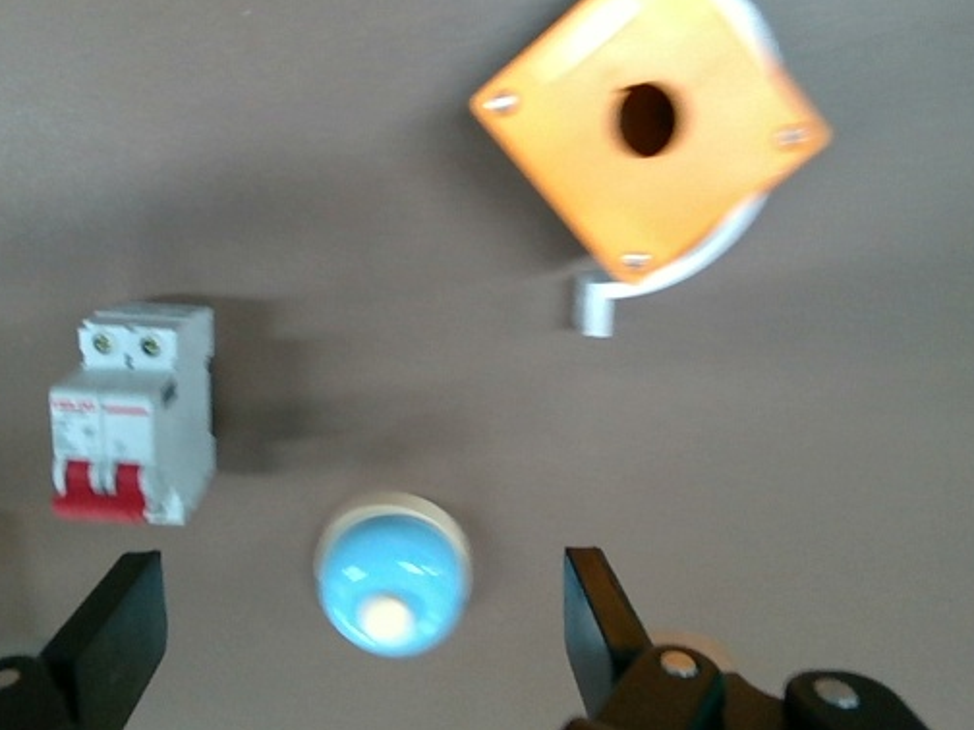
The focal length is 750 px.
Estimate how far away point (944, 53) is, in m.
0.268
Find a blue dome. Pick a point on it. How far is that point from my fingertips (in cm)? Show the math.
Where the fingertips would meet: pixel (363, 568), depth ≈ 16.4 cm
Blue dome: pixel (391, 570), depth ≈ 29.3 cm
Forward = object depth - fingertip depth = 29.3 - 16.4 = 12.9 cm
Right of the fingertips ≈ 0.3 cm
Down from the fingertips ≈ 4.8 cm
Distance = √(forward² + right² + down²) = √(12.9² + 0.3² + 4.8²) = 13.8 cm
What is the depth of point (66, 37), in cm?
28.4
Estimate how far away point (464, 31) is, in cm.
27.5
